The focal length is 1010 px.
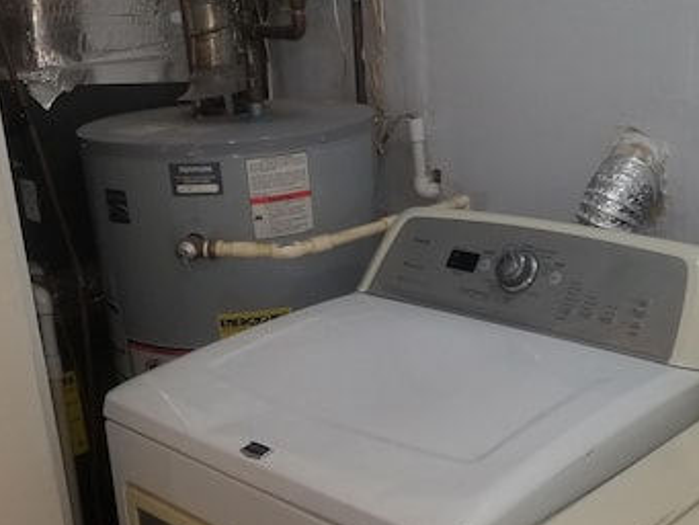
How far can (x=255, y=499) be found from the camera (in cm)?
110

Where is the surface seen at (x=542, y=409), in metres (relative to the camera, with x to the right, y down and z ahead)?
(0.22, 0.16, 1.11)

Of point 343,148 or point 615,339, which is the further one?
point 343,148

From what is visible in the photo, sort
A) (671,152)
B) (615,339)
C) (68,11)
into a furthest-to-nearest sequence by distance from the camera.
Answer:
(68,11)
(671,152)
(615,339)

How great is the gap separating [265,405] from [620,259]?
19.6 inches

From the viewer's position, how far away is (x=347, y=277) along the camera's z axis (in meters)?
1.71

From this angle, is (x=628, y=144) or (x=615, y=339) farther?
(x=628, y=144)

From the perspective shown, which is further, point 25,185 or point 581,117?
point 25,185

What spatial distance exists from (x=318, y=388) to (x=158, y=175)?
1.67 ft

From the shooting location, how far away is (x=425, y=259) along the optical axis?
1.53 meters

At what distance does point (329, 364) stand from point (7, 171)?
447mm

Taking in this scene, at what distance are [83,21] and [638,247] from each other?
42.3 inches

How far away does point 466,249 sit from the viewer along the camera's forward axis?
4.86ft

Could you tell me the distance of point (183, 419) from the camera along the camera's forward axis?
1.20 meters

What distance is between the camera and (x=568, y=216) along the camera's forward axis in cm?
166

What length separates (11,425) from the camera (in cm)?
127

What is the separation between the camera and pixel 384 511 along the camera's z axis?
0.96 m

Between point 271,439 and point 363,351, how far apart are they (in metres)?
0.25

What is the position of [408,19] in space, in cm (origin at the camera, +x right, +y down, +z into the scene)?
(11, -43, 183)

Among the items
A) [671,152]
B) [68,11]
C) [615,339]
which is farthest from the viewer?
[68,11]

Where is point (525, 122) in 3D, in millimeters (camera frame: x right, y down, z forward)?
(292, -231, 1685)

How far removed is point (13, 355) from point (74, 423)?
0.63m

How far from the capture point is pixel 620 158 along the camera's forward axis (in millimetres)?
1490
